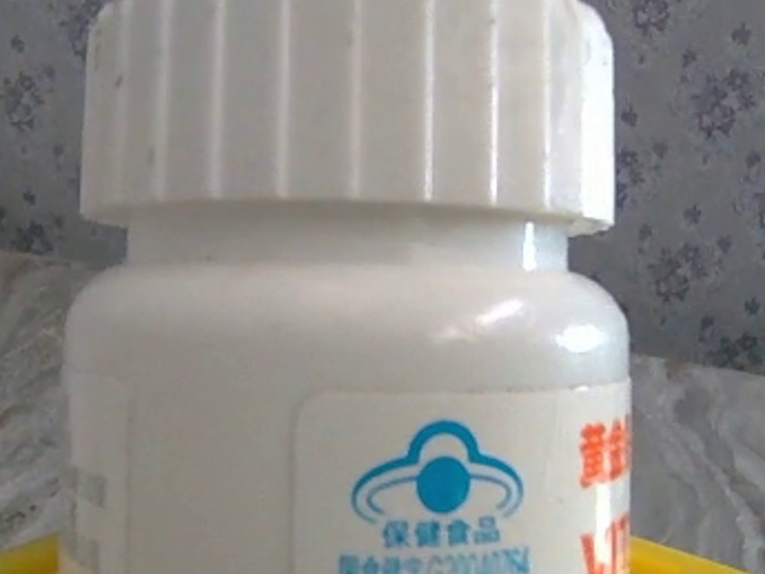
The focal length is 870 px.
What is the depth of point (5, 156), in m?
0.719
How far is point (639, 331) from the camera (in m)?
0.671
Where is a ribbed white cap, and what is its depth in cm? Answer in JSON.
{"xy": [327, 74], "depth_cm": 5.1}
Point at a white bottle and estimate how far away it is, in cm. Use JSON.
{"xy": [342, 550], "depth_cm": 4.9}
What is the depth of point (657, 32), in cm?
58.3
